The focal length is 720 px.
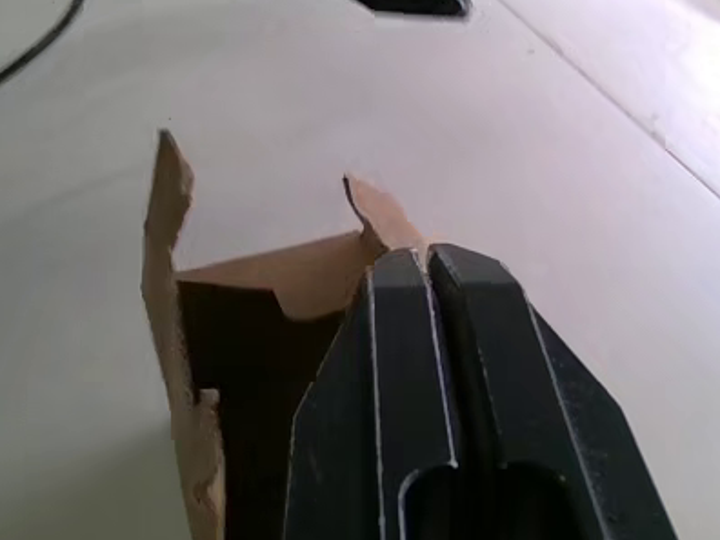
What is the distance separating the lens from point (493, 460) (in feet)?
0.20

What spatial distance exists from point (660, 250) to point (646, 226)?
0.58 inches

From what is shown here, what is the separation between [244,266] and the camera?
0.573 feet

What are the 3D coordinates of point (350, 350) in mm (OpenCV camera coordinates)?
(-1, 8, 70)

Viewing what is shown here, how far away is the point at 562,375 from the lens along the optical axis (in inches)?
2.64

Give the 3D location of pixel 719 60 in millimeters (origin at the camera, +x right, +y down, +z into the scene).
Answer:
(204, -118, 389)

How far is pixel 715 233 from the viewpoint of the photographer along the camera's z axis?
0.29m

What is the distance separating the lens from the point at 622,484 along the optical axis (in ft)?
0.19

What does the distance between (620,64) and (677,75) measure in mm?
31

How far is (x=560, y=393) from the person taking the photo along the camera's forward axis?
0.07 metres

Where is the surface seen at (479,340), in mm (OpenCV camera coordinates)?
(12, 7, 68)

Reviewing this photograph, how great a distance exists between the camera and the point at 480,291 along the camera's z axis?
0.244 feet

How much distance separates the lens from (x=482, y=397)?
2.52 inches

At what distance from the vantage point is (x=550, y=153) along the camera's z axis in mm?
333
